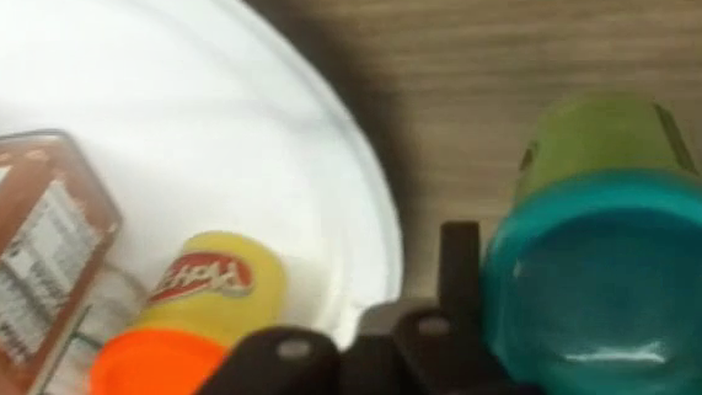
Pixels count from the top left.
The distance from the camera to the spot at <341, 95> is 0.259 meters.
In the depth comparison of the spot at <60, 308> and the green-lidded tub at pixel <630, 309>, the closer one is the green-lidded tub at pixel <630, 309>.
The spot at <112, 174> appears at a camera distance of 0.295 meters.
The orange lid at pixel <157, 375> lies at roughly 0.269 meters from the camera.
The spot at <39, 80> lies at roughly 0.275 meters from the camera.
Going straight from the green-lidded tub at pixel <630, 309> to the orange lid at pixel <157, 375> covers 0.159 meters.
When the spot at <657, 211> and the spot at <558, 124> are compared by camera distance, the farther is the spot at <558, 124>.
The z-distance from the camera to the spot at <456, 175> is 0.271 meters.
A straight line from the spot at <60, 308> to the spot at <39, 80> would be 0.067 meters long.
